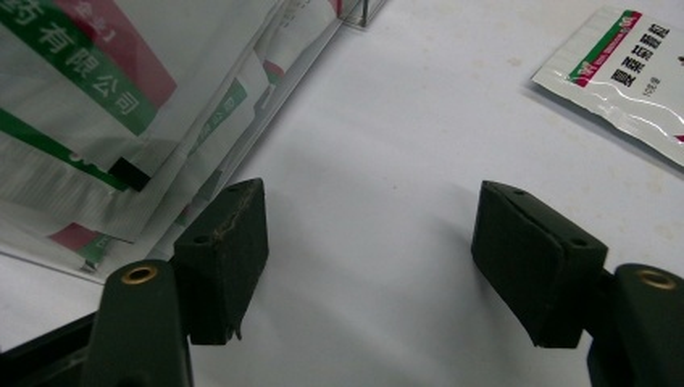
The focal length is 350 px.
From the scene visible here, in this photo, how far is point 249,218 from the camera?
0.080 meters

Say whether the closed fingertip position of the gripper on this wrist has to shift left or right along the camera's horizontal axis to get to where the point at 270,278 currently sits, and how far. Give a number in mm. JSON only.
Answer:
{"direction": "left", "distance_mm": 29}

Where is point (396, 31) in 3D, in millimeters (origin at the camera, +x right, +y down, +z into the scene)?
(24, -72, 154)

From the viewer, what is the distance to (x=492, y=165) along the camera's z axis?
12.1cm

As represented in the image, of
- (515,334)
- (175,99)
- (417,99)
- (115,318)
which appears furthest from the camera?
(417,99)

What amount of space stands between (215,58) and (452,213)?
8.1 centimetres

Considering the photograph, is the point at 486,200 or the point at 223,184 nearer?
the point at 486,200

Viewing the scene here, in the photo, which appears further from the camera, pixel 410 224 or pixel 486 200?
pixel 410 224

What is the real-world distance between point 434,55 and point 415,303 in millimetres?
103

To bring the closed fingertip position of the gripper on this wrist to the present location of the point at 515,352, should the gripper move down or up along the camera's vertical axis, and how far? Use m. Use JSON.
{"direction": "down", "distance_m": 0.034}

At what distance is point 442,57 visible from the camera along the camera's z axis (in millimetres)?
146

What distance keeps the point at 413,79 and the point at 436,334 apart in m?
0.095

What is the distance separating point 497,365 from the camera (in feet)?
0.302

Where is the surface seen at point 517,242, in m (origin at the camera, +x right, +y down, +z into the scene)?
(0.039, 0.011, 0.076)

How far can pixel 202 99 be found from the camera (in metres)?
0.083

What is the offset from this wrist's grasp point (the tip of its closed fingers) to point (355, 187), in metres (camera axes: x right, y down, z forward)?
(-0.004, -0.010, 0.004)

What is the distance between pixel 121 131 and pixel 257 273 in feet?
0.146

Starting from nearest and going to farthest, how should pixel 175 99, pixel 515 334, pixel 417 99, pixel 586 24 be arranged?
pixel 175 99 < pixel 515 334 < pixel 417 99 < pixel 586 24

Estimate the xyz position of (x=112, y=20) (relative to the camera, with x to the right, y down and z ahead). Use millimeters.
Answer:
(-37, -28, 55)

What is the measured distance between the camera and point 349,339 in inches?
3.71

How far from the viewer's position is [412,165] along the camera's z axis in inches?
4.75

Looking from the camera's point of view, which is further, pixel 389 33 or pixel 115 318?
pixel 389 33

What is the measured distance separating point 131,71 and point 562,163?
0.131 metres

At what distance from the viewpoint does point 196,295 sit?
65 millimetres

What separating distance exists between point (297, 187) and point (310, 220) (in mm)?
12

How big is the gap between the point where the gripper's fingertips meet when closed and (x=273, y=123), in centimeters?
5.0

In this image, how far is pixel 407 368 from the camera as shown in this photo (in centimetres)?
9.1
